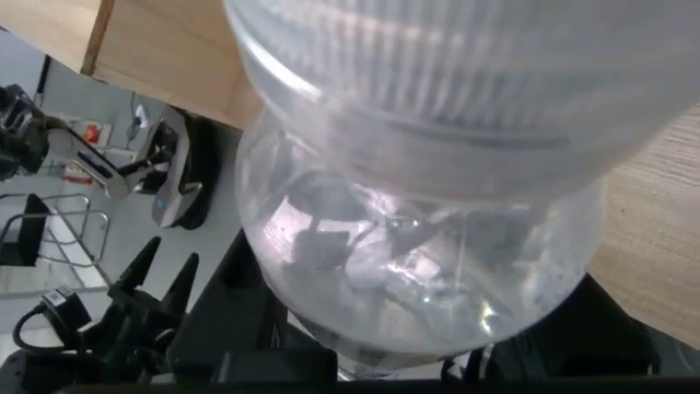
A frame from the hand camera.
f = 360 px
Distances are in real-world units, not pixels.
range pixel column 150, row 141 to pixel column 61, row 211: 155.6cm
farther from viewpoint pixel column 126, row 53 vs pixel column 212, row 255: Pixel column 212, row 255
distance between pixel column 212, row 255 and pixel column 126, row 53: 142.6cm
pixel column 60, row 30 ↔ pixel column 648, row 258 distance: 96.2cm
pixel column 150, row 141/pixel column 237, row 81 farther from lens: Pixel column 150, row 141
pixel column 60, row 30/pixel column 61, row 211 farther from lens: Pixel column 61, row 211
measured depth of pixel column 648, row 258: 35.7cm
